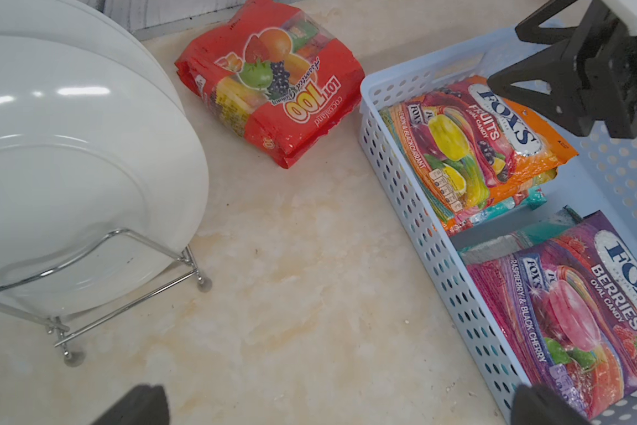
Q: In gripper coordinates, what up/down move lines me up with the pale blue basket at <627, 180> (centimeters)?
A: The gripper should go 8cm down.
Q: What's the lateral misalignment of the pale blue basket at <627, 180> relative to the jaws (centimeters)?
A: Just about 31cm to the right.
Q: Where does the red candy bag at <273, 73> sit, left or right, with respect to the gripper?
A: Looks like left.
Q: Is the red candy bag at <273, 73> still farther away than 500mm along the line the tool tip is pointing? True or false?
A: False
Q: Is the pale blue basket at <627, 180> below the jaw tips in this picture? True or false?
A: False.
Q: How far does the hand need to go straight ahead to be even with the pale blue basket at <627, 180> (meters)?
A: 0.29m along the approach axis.
